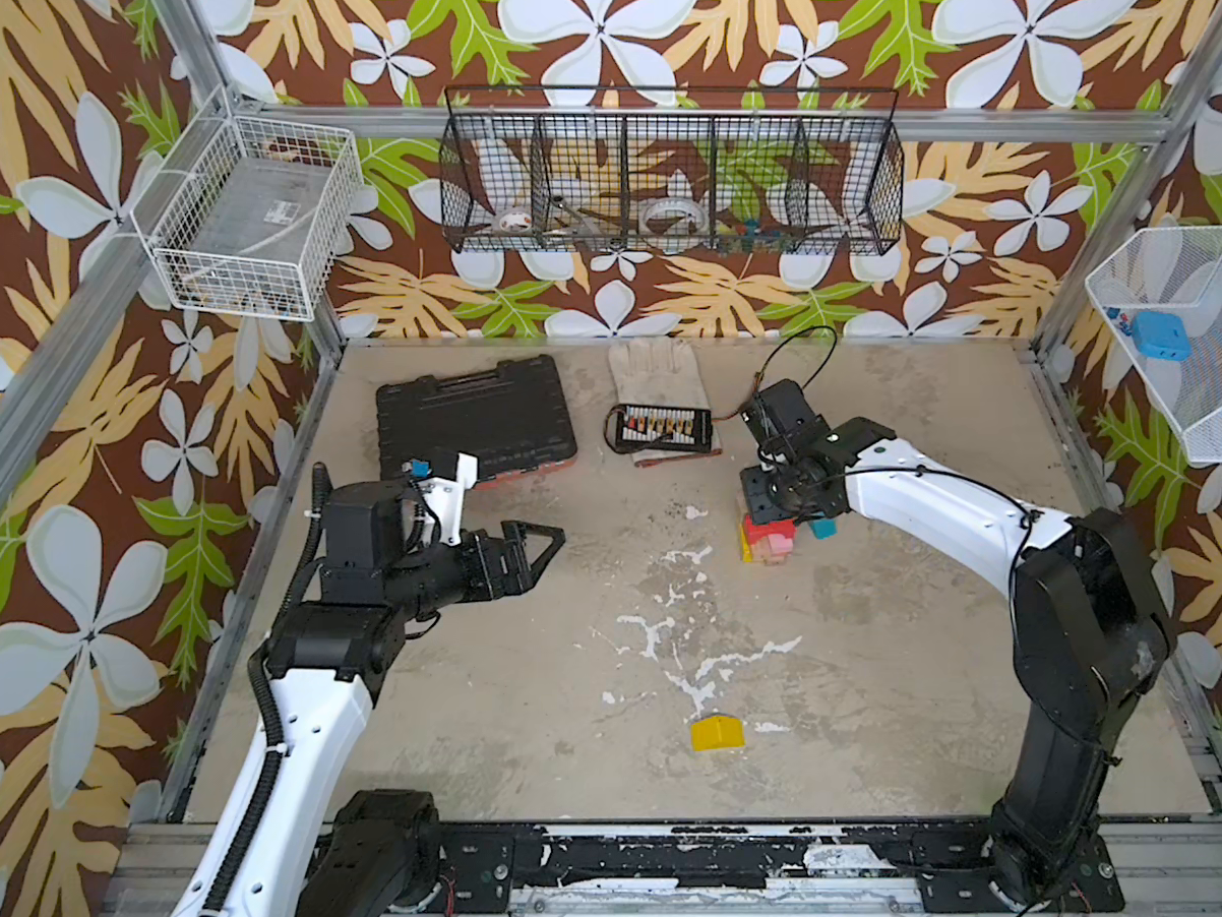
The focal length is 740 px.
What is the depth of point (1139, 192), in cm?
101.8
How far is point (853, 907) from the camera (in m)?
0.746
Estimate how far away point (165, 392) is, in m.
0.834
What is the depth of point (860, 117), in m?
0.931
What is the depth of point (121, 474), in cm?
76.3
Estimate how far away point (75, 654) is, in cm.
70.4
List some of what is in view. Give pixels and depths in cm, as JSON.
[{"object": "yellow rounded wood block", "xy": [713, 732], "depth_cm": 82.4}, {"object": "red wood block", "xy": [756, 535], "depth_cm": 94.8}, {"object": "black and red tool case", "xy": [512, 417], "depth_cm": 108.3}, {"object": "white work glove", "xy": [649, 370], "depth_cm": 117.1}, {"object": "black base rail", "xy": [950, 866], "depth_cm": 75.8}, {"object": "black charging board yellow connectors", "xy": [630, 426], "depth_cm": 108.2}]
